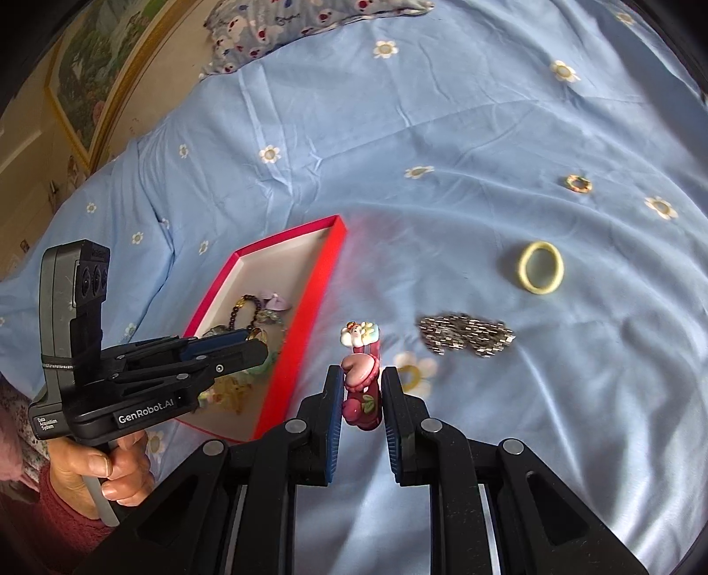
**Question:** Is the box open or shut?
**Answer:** Open

**Question:** Report the point-to-point distance between the surface at 546,325 and the box at pixel 305,319. Answer in centimetres.
**Answer:** 20.1 centimetres.

**Question:** Please estimate how far the surface at 265,302 lies from the pink hair clip at pixel 362,389. Answer in centimetres.
**Answer:** 23.6 centimetres.

**Question:** Does the pink hair clip at pixel 362,389 lie beyond 8 centimetres of the camera? (yes/no)
**Answer:** Yes.

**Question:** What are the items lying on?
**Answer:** They are on a light blue bed cover with a daisy pattern.

**Question:** Depth of the box at pixel 305,319 from the viewer in centimetres?
**Answer:** 25.1 centimetres.

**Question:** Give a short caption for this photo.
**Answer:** A gripper holds a small pink and red hair accessory above a bed with jewelry and a red-edged box.

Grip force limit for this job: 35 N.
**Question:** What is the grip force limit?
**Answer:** 35 N

